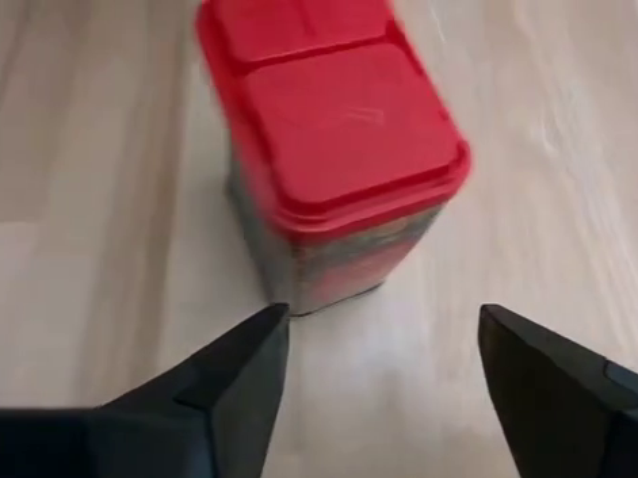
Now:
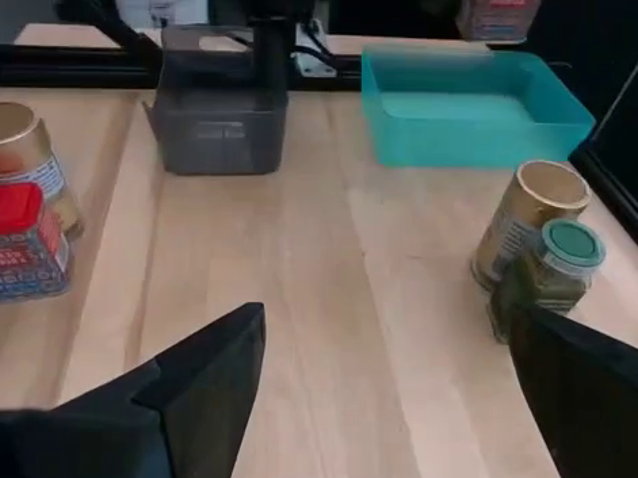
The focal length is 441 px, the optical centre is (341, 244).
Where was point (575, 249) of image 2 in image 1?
out of view
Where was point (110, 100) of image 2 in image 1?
out of view
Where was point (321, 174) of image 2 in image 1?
out of view
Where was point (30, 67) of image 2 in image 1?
out of view
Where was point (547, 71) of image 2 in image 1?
out of view
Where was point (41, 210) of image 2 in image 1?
out of view
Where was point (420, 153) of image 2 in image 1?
out of view
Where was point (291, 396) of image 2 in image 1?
[548, 168]
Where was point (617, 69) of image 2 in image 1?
out of view
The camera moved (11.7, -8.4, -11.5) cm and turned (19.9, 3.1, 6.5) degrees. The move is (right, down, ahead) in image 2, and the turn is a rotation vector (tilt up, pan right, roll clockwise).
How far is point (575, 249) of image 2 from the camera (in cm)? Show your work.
Match in image 1: out of view, so can't triangulate
Depth by eye ≈ 29.4 cm
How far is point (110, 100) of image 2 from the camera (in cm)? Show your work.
Match in image 1: out of view, so can't triangulate
Depth by eye ≈ 54.3 cm
